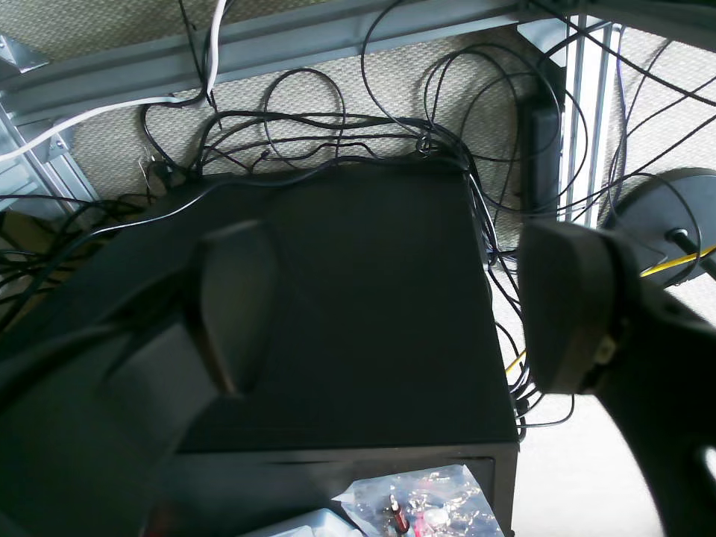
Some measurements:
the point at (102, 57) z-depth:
67 centimeters.
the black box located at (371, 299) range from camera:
39 centimeters.
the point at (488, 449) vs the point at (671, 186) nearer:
The point at (488, 449).
